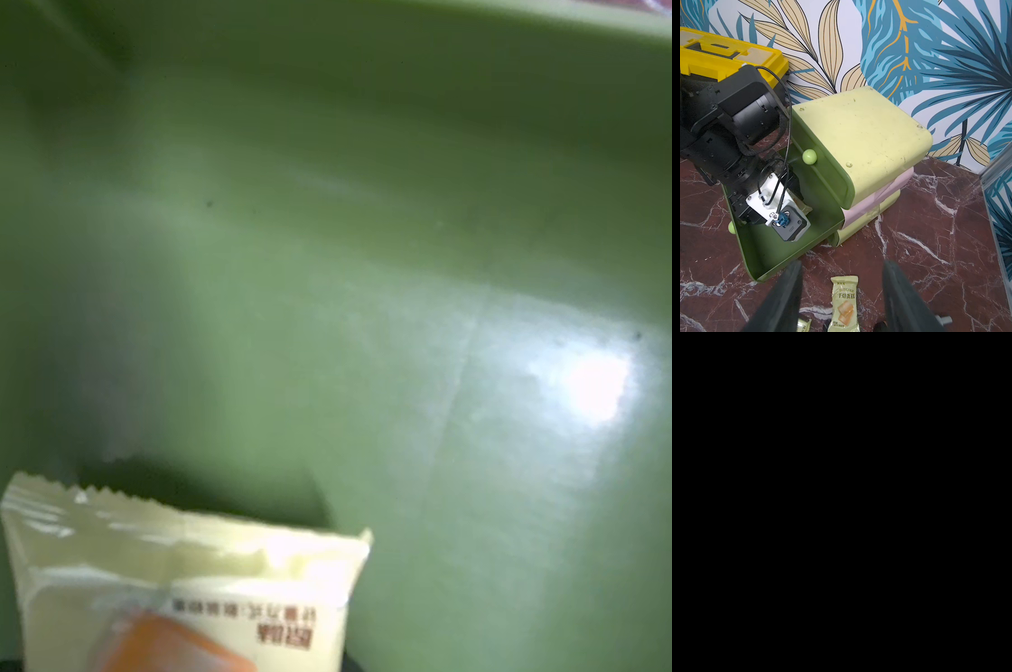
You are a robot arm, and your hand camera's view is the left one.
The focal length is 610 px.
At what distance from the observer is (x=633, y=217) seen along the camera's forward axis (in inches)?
3.47

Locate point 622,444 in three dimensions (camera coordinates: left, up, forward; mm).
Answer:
(-37, -14, 98)

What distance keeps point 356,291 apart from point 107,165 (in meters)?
0.04

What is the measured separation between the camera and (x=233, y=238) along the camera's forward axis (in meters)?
0.09

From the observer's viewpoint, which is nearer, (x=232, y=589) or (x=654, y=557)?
(x=232, y=589)

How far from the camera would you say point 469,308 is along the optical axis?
0.305 ft

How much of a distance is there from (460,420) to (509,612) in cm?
2.8

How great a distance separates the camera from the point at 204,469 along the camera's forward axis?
0.10 meters

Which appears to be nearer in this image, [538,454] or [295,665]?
[295,665]

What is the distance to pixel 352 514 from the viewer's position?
97 mm

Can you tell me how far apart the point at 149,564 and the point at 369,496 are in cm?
3.6

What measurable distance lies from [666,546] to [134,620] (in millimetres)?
74

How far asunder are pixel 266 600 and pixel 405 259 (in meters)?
0.05

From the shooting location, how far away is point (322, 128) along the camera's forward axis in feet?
0.27

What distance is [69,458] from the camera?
0.09 meters

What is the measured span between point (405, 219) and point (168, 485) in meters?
0.05

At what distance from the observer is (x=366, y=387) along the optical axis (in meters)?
0.09

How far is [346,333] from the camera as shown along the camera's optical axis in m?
0.09

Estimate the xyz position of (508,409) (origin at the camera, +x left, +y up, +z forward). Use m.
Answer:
(-0.023, -0.010, 0.096)

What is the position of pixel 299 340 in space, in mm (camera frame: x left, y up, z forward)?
(6, -1, 92)
